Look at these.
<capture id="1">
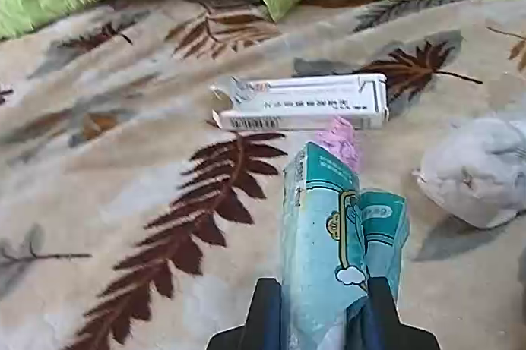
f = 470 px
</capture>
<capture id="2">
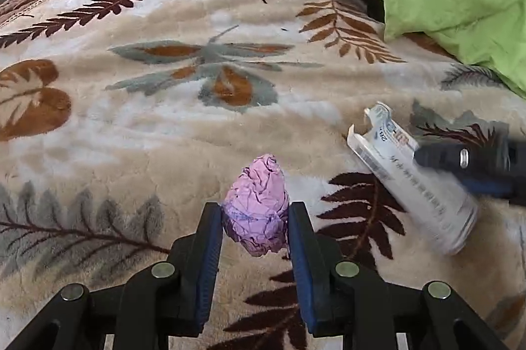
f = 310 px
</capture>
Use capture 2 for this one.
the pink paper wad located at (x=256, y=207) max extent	3.8 centimeters
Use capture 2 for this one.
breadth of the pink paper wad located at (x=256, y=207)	2.6 centimeters
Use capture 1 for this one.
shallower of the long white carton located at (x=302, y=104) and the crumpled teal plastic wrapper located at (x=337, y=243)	the crumpled teal plastic wrapper
